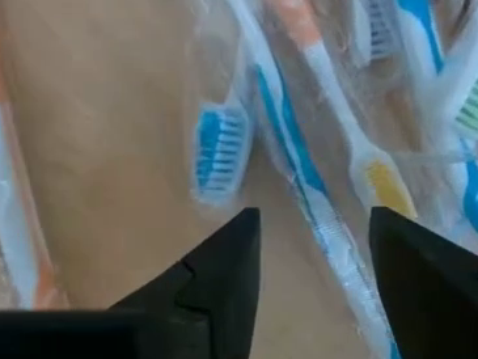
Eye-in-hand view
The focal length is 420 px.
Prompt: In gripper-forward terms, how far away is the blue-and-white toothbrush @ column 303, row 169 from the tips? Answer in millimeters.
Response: 17 mm

